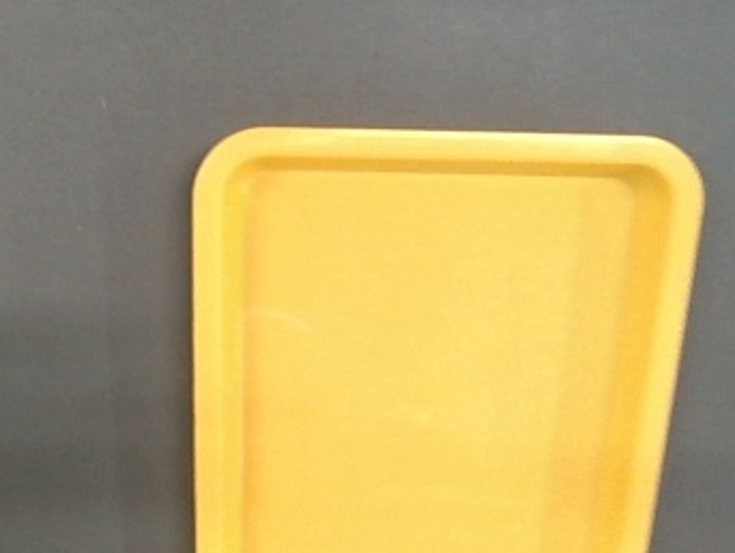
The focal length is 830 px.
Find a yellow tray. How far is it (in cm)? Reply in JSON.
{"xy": [439, 319], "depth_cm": 48.0}
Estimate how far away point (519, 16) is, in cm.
43.6
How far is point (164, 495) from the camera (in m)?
0.514
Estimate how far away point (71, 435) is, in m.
0.503
